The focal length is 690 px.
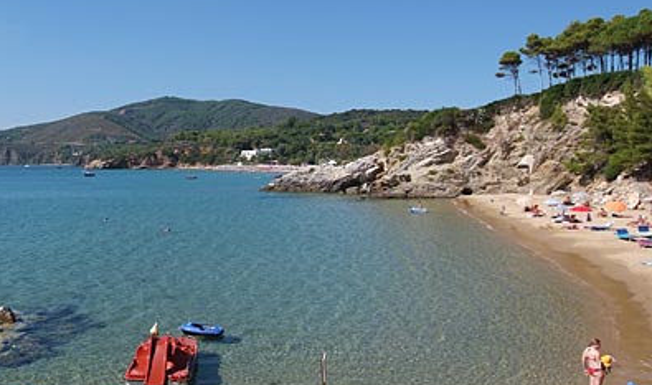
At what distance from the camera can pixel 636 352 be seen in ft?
71.3

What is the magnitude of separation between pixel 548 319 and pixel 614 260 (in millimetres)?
12459

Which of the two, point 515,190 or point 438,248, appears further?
point 515,190

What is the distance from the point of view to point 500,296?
29503mm

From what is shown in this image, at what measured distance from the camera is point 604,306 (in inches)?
1085

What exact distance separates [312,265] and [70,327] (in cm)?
1615

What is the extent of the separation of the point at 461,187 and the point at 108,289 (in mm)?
58487

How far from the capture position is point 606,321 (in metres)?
25.4

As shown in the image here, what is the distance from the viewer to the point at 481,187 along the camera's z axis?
8263 centimetres

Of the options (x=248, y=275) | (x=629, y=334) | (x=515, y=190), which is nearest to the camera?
(x=629, y=334)

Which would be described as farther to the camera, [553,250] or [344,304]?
[553,250]

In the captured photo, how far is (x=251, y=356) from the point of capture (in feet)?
70.2

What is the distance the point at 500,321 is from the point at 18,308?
60.6 feet

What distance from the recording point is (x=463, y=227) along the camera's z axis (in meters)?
53.3

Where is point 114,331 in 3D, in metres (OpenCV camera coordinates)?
(-7.56, 4.97, 23.65)

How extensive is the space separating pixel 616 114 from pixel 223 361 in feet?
171

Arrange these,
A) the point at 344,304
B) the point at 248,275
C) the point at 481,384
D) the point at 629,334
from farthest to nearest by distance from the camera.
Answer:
the point at 248,275 > the point at 344,304 > the point at 629,334 > the point at 481,384

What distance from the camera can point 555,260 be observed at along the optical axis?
3803cm

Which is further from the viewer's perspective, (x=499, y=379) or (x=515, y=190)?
(x=515, y=190)

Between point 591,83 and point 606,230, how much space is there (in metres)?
38.3

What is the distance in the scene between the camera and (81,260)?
3870 centimetres

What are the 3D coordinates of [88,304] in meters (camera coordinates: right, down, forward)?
(-9.90, 4.68, 27.42)

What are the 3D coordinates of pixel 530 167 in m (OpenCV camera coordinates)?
(20.91, -2.38, 79.46)
